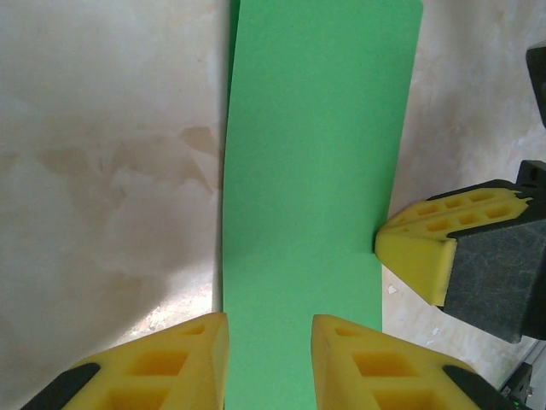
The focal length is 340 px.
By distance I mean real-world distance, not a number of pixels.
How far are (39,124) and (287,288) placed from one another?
0.10 metres

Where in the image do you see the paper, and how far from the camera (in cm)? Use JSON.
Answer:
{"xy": [316, 154], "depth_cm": 13.3}

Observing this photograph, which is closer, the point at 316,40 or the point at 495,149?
the point at 316,40

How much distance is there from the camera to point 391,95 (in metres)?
0.16

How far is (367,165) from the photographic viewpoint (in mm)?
155

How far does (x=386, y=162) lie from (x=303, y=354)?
9.8 centimetres

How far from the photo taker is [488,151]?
24.5cm

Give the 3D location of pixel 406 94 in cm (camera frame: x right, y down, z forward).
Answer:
(6.9, -5.6, 16.5)

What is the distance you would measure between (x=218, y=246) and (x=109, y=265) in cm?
3.4

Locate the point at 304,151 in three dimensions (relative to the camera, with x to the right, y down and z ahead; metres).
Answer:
(0.014, -0.022, 0.129)

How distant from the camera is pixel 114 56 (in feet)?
0.27

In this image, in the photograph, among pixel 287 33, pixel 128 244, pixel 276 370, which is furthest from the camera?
pixel 276 370

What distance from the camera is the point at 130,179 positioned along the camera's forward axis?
91 mm

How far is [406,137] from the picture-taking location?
172mm

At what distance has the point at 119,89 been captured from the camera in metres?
0.09

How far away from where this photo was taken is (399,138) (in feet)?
0.55

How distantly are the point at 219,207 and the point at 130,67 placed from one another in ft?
0.16
